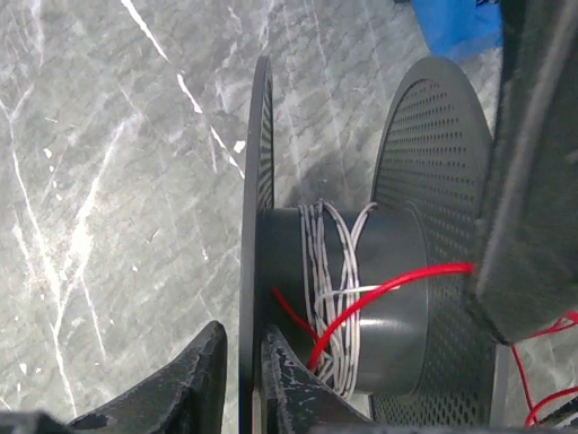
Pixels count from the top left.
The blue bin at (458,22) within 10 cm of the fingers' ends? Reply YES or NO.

NO

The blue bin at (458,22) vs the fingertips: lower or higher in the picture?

higher

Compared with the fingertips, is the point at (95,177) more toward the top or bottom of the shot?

top

